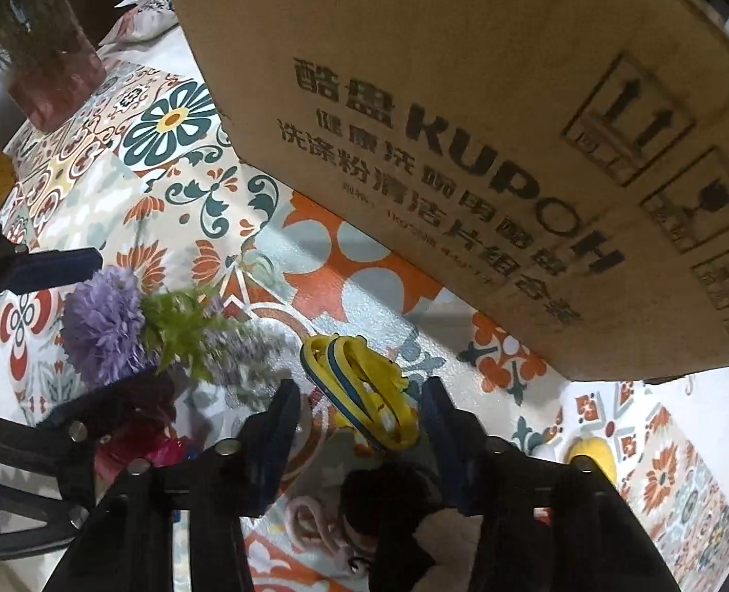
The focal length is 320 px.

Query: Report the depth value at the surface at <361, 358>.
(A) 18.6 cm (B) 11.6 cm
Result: (B) 11.6 cm
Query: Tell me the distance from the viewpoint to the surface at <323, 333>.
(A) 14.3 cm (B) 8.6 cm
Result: (A) 14.3 cm
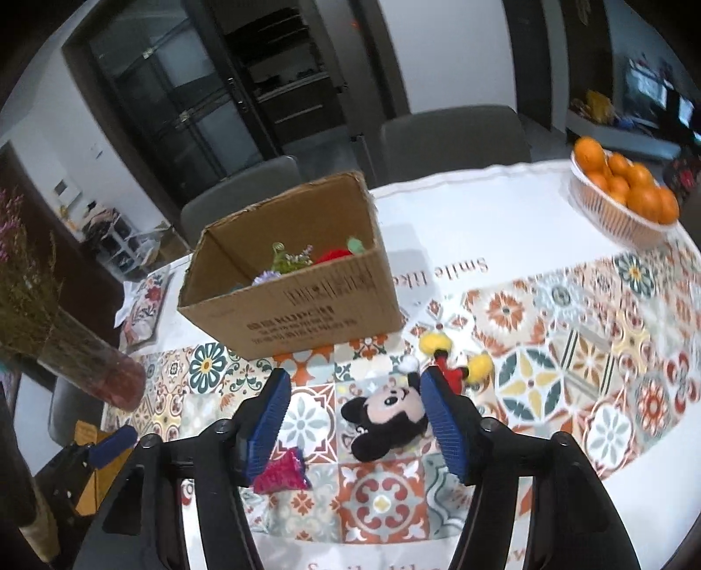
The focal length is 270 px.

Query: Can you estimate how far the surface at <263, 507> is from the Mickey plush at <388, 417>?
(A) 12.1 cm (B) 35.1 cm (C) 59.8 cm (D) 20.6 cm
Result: (D) 20.6 cm
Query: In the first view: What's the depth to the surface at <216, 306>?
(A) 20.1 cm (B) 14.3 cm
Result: (B) 14.3 cm
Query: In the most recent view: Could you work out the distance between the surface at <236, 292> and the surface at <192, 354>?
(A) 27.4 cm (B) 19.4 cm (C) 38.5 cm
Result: (A) 27.4 cm
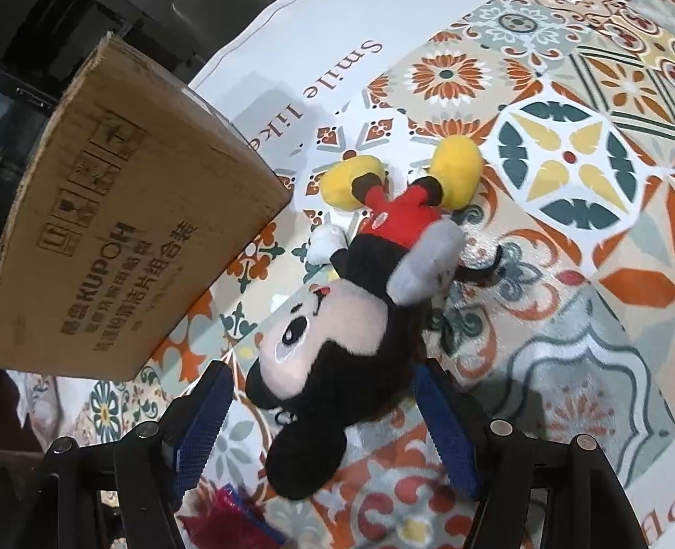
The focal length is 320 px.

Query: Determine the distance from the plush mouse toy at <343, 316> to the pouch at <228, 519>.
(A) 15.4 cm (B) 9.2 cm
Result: (A) 15.4 cm
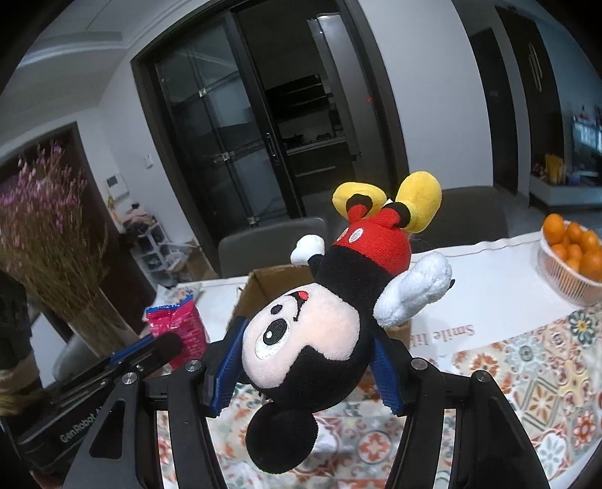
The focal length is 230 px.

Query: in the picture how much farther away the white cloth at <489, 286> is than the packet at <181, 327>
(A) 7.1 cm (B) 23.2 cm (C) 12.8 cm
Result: (B) 23.2 cm
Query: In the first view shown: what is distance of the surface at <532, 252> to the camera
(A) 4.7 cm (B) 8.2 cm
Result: (B) 8.2 cm
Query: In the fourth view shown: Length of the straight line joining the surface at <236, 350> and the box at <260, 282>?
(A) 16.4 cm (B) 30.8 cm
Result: (B) 30.8 cm
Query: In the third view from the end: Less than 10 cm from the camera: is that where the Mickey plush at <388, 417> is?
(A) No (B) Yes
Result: (A) No
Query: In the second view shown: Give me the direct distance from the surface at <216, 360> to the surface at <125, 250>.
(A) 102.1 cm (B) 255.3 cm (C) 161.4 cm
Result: (C) 161.4 cm
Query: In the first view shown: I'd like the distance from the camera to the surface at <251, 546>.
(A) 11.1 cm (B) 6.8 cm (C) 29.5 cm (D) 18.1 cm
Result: (A) 11.1 cm
